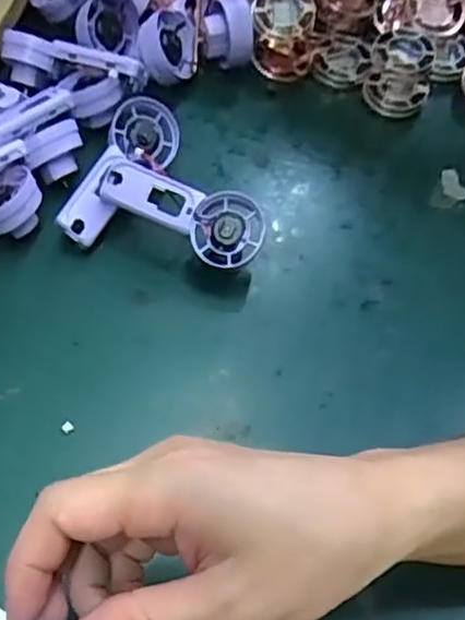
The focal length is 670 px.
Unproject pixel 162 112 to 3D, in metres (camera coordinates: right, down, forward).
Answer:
(-0.044, -0.107, 0.426)

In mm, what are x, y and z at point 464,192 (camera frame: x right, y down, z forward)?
(134, -61, 456)

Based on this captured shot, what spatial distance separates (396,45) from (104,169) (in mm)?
207

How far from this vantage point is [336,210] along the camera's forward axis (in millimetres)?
440

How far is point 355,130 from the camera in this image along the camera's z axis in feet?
1.573

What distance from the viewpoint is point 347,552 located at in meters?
0.211

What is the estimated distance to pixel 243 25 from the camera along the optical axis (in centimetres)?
47.3

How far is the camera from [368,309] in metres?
0.403

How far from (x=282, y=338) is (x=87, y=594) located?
0.198 m

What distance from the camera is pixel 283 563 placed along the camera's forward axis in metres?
0.202

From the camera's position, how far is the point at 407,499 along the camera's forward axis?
9.00 inches

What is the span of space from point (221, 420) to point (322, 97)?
9.37 inches

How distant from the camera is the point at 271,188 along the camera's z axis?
446 millimetres

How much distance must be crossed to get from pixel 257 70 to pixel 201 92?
3.9 cm

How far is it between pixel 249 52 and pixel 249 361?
211 mm

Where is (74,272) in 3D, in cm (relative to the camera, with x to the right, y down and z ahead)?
(-9.2, -1.9, 39.3)

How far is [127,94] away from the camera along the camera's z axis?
0.443 m
